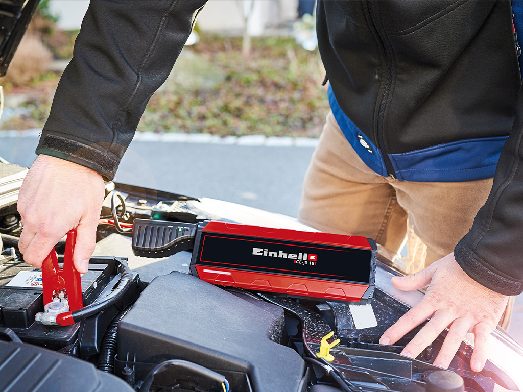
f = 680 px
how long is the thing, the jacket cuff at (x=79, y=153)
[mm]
Around 125 mm long.
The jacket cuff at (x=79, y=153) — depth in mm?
Roughly 1029 mm from the viewpoint.
